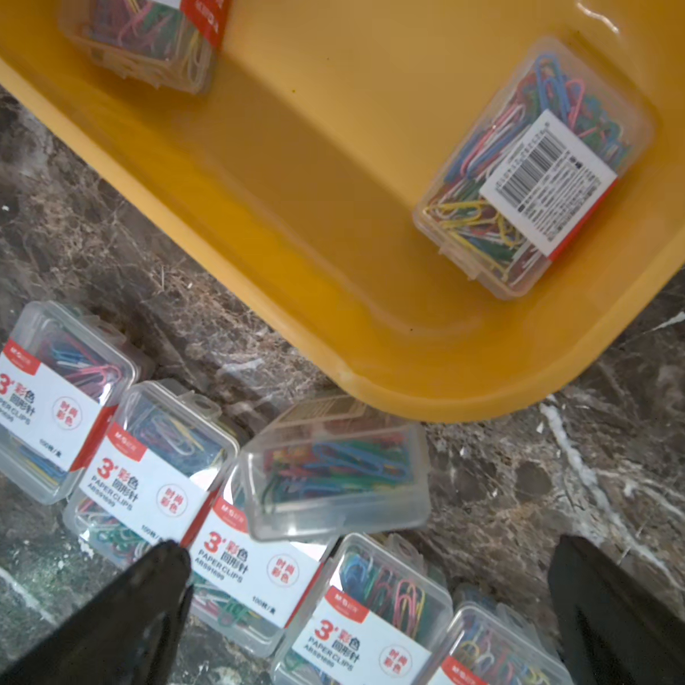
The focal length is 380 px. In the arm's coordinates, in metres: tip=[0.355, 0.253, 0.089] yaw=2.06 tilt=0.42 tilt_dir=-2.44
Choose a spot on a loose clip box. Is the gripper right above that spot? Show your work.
Loose clip box: at (337, 468)
Spot straight below the gripper: (376, 536)
Offset right in the image ≈ -0.012 m
Offset up in the image ≈ 0.016 m
Image right, in the arm's axes = (cos(yaw), sin(yaw)) = (cos(2.06), sin(2.06)) = (-0.470, 0.883)
Image up, in the arm's axes = (-sin(yaw), cos(yaw)) = (-0.883, -0.470)
Move = offset right × image right + offset up × image up = -0.012 × (-0.470, 0.883) + 0.016 × (-0.883, -0.470) = (-0.008, -0.018) m
New position = tip + move = (0.355, 0.253) + (-0.008, -0.018) = (0.347, 0.235) m
Length of the move = √((-0.008)² + (-0.018)²) = 0.01970 m
Lined up (within 0.02 m)? 0.01970 < 0.02, so yes
